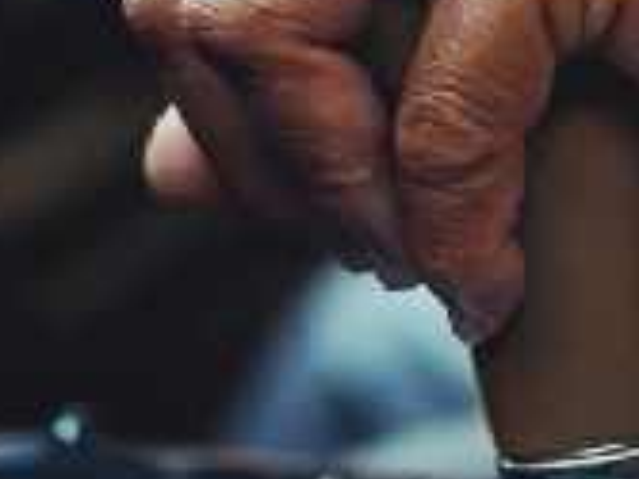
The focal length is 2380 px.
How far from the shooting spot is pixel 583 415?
499 mm

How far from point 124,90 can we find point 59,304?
4.9 inches

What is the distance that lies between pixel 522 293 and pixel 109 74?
2.79 feet

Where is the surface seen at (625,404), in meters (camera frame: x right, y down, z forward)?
(0.06, 0.03, 0.50)

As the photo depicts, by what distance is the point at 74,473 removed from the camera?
2.18 ft

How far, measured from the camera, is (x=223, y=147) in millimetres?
541

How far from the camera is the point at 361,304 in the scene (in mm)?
1235

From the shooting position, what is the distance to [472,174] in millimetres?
496

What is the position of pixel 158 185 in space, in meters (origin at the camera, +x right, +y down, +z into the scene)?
(-0.04, -0.01, 0.60)

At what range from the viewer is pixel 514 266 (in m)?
0.50

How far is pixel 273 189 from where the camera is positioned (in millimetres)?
545

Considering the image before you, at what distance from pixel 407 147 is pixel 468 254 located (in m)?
0.03

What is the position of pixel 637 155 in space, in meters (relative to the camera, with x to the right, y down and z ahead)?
(0.07, -0.02, 0.52)

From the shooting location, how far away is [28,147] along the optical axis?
1331 mm

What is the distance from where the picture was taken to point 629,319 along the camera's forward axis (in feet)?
1.65
